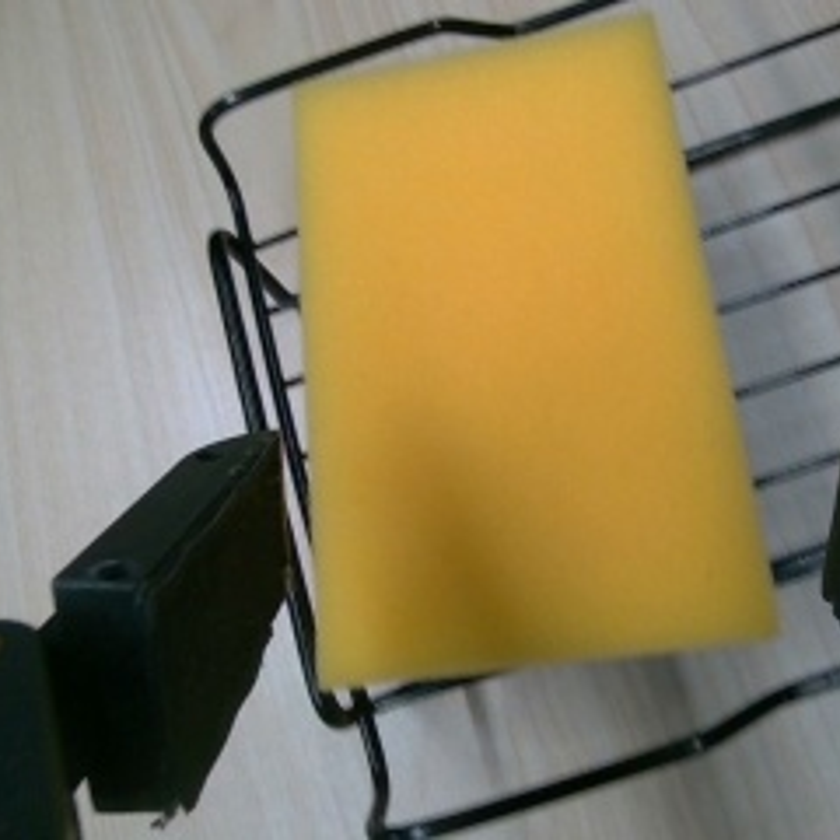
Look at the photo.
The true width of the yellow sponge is 6.7 cm.
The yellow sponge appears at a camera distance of 12.4 cm.
